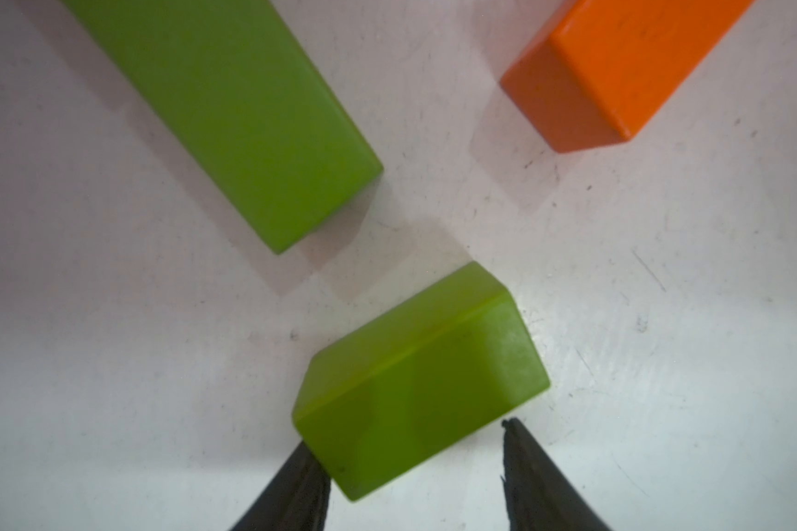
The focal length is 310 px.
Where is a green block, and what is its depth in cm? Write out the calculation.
Position in the image: (205, 49)
Opposite edges: (165, 123), (284, 24)
Size in the image = √((284 - 165)² + (123 - 24)²) = 155 px
Actual size ≈ 2.9 cm
Depth = focal length × actual size / size in the image = 310 × 2.9 / 155 = 5.8 cm
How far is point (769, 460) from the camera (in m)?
0.133
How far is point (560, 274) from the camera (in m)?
0.105
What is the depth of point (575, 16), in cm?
6.5
